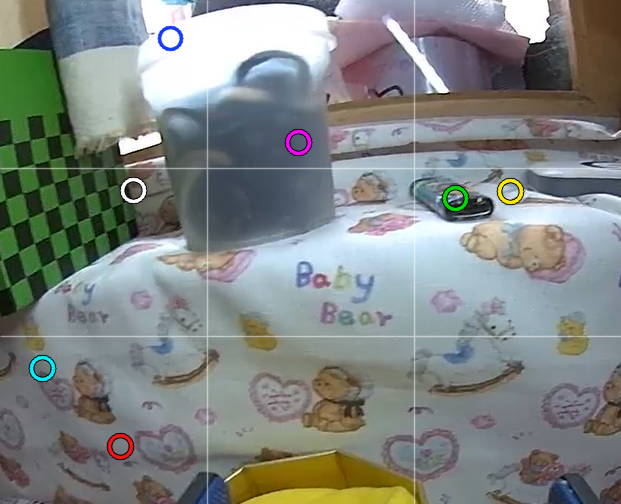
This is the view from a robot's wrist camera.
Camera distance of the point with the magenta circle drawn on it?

About 7.9 inches

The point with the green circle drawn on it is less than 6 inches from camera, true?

No

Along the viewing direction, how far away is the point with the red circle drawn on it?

About 8.8 inches

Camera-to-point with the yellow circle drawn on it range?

About 7.8 inches

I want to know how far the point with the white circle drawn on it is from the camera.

About 12.1 inches

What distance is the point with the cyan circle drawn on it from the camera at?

About 8.6 inches

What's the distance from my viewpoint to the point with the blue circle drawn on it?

About 7.1 inches

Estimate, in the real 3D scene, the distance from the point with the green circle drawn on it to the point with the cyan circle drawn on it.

About 8.8 inches

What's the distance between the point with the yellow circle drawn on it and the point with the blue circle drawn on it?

About 6.5 inches

